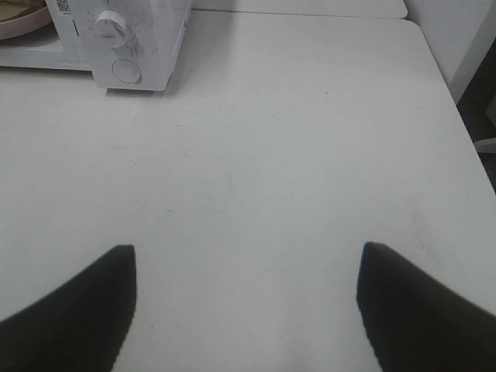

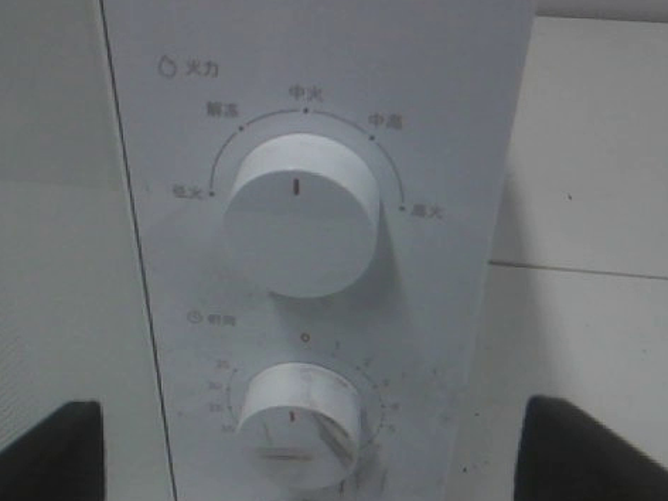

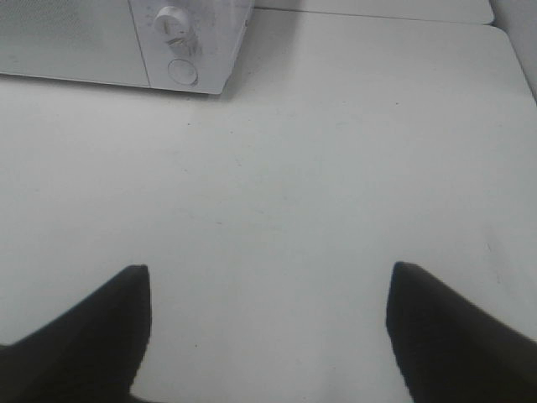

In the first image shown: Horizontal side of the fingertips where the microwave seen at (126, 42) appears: left
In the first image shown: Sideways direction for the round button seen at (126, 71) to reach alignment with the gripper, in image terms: right.
